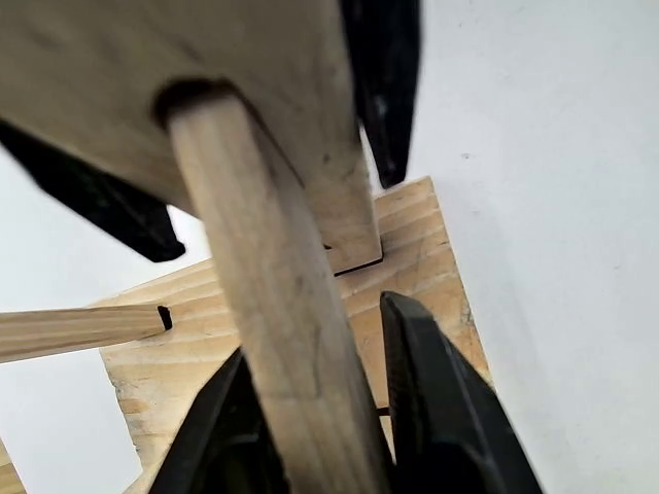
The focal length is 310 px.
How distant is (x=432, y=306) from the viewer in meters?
0.152

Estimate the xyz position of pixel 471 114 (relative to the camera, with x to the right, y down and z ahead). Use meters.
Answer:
(0.067, -0.080, 0.159)

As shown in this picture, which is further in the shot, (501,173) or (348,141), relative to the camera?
(501,173)

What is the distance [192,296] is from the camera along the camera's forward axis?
0.648 ft

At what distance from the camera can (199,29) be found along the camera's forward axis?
0.126ft

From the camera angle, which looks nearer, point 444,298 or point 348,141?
point 348,141

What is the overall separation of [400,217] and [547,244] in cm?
7.3

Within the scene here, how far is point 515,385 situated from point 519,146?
12.2cm

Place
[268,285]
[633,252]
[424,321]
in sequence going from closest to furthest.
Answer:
1. [268,285]
2. [424,321]
3. [633,252]

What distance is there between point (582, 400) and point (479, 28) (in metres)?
0.195

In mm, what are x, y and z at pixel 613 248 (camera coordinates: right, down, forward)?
(129, -11, 147)

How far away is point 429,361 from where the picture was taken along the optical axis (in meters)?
0.063

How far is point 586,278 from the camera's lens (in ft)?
0.496

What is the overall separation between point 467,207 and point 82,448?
339 millimetres

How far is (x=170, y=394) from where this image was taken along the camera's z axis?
0.206 metres

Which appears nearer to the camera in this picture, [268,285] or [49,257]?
[268,285]

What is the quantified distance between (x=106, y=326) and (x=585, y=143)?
260mm

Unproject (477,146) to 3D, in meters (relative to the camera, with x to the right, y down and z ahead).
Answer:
(0.070, -0.063, 0.159)

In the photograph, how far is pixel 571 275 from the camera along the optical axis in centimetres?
15.3

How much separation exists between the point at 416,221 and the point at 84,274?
9.46 inches

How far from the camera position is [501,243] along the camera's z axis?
0.522ft

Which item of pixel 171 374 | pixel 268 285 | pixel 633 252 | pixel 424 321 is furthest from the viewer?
pixel 171 374

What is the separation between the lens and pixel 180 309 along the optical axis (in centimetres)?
20.2
